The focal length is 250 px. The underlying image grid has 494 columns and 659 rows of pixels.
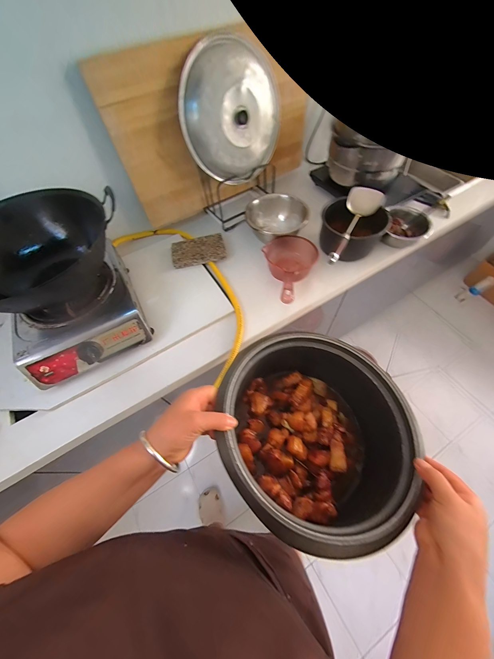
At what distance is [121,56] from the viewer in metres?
0.554

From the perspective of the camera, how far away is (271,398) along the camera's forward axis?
18.38 inches

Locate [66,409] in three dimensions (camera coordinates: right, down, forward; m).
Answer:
(-0.460, 0.205, 0.625)

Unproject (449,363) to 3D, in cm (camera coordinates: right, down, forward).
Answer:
(121.4, 20.3, 147.7)

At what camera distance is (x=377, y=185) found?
90.2cm

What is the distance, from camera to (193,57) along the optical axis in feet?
2.014

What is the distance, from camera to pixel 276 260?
32.97 inches

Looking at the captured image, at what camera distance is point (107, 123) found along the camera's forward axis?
62.9 cm

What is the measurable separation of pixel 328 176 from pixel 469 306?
143.7cm

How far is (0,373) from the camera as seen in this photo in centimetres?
64.1

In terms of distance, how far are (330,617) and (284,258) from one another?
1.351 meters

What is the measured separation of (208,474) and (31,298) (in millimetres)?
1104

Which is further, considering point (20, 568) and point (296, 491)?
point (296, 491)

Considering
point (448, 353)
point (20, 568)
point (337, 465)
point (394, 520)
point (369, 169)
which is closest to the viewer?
point (20, 568)

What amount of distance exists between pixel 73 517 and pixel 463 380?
6.015 feet

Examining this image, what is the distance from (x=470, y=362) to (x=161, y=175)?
73.78 inches

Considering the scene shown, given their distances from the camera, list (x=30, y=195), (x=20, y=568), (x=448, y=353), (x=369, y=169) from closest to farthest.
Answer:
1. (x=20, y=568)
2. (x=30, y=195)
3. (x=369, y=169)
4. (x=448, y=353)

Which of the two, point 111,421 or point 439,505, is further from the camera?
point 111,421

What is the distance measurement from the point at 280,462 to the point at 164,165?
35.08 inches

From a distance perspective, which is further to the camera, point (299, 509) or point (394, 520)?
point (299, 509)

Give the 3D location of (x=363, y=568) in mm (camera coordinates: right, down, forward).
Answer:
(457, 939, 967)

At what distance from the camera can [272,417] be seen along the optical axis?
1.451ft

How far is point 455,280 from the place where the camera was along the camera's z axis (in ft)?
5.711
